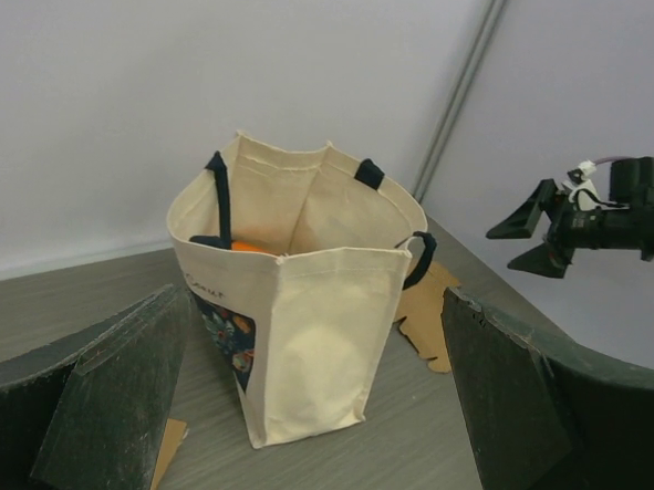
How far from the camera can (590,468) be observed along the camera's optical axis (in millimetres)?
70

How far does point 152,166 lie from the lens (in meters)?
0.67

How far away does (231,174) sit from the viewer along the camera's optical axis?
58.1 cm

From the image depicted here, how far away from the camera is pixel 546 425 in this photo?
8.2 centimetres

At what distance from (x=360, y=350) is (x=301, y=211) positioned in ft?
0.84

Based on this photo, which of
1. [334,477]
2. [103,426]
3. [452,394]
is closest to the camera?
[103,426]

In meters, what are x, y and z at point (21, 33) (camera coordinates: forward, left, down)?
(0.481, 0.343, -0.238)

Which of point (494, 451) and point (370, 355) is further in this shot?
point (370, 355)

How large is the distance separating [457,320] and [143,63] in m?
0.58

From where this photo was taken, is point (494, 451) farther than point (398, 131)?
No

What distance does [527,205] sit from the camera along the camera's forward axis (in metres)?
0.66

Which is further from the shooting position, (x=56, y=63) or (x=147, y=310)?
(x=56, y=63)

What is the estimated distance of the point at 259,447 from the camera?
500 mm

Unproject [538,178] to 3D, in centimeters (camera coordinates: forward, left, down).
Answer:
(82.9, -40.5, -12.7)

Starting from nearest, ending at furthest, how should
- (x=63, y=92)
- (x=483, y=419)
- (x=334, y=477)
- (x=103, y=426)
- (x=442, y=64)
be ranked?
(x=103, y=426) < (x=483, y=419) < (x=334, y=477) < (x=63, y=92) < (x=442, y=64)

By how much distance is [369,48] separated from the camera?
2.484 ft

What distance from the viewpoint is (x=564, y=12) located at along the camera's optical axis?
740mm

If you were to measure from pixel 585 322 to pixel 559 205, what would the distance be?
0.28 metres

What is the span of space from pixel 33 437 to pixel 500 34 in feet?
3.18

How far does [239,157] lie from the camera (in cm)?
57.1

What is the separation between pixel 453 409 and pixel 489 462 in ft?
1.79

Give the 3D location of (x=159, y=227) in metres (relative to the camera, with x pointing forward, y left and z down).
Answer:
(0.748, 0.289, -0.031)

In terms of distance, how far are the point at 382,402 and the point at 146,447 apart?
520 mm
